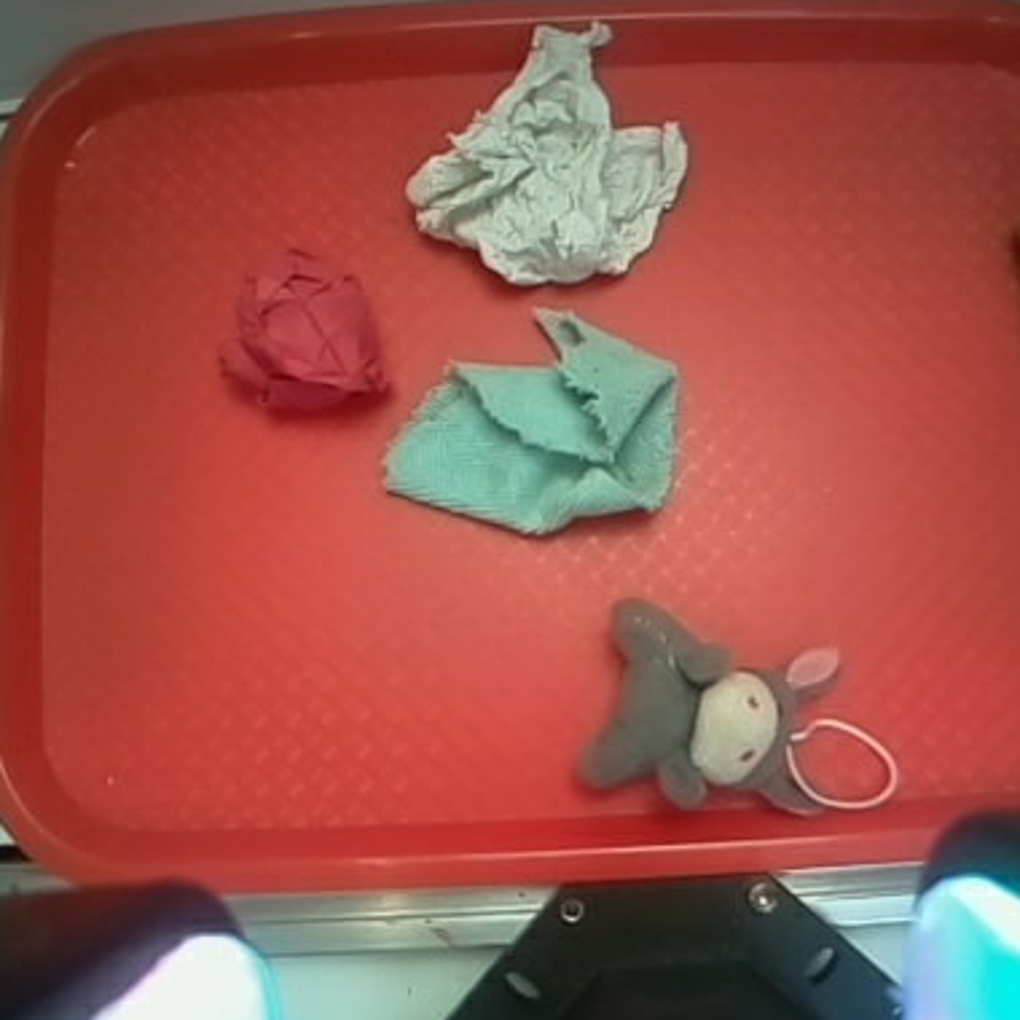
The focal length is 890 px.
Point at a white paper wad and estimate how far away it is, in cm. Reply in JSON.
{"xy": [548, 178], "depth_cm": 26.6}
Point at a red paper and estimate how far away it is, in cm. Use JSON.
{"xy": [307, 334], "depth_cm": 24.9}
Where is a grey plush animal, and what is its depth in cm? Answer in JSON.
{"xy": [712, 718], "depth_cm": 24.5}
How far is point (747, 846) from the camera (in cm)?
26.2
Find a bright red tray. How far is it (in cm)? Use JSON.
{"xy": [940, 645], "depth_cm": 27.9}
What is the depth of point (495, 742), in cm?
27.5
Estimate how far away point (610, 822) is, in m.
0.27
